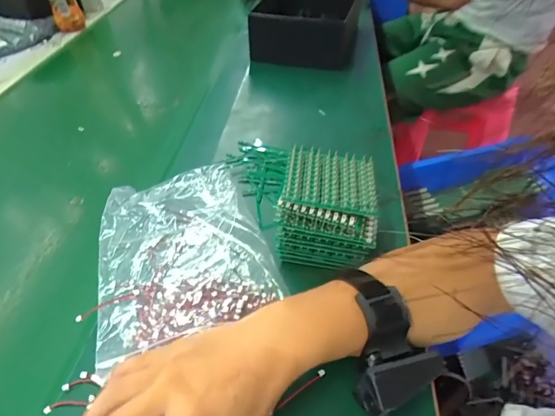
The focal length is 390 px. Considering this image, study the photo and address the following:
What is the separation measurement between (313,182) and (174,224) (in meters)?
0.169

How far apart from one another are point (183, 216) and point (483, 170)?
76.4cm

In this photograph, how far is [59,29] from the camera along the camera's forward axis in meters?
0.959

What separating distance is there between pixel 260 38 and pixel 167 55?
96.1 cm

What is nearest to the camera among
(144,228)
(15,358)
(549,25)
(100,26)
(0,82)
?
(15,358)

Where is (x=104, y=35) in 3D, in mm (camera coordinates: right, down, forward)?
(-457, -455, 1024)

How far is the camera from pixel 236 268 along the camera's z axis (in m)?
0.400

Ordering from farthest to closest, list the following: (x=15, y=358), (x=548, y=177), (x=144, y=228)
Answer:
(x=548, y=177) > (x=144, y=228) > (x=15, y=358)

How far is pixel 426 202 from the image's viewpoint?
920 mm

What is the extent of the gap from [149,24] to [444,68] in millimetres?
1086

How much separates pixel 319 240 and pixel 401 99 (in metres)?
0.999

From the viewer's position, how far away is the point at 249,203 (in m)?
0.469

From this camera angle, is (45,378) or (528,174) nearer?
(45,378)

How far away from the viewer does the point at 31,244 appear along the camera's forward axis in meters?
0.631

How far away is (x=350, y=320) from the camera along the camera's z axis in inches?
11.10

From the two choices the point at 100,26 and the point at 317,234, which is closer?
the point at 317,234

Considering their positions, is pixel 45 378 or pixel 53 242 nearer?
pixel 45 378

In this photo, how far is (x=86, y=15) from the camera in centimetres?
106.2

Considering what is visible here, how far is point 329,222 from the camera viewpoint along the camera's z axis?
361 mm

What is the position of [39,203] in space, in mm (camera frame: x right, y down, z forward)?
(-389, -7, 632)

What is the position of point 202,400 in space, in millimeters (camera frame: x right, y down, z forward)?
(-46, 117, 238)

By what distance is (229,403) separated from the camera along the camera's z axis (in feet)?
0.786

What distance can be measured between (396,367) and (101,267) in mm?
283
